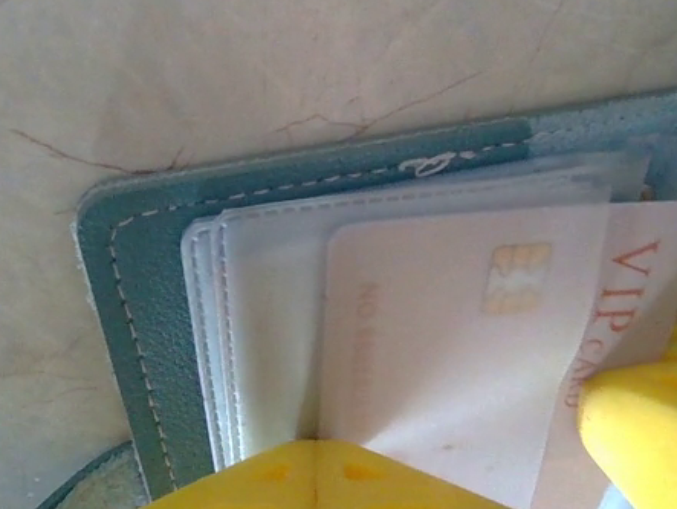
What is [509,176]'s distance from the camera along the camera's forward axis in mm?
81

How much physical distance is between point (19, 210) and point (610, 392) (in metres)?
0.089

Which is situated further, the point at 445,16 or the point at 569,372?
the point at 569,372

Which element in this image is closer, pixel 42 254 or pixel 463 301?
pixel 42 254

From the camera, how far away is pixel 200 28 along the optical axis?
6.1 cm

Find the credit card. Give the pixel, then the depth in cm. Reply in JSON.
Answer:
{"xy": [457, 335], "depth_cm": 9.1}

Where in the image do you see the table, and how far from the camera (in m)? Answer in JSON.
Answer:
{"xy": [213, 14], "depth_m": 0.061}

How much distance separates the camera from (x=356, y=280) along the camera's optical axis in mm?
81

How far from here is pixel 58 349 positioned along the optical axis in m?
0.075

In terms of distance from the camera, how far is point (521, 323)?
0.093 meters

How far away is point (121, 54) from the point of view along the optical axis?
6.0 cm

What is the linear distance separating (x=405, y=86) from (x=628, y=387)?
0.195 ft

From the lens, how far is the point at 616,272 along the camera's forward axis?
0.093m

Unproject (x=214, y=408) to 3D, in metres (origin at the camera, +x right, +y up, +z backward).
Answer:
(-0.018, -0.022, -0.084)

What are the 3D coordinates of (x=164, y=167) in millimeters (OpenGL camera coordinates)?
(-20, 10, -68)

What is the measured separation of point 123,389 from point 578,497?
9.4 centimetres

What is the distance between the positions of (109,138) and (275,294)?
2.8 cm

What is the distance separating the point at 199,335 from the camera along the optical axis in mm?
78

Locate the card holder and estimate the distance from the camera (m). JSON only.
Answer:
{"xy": [144, 274], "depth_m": 0.071}
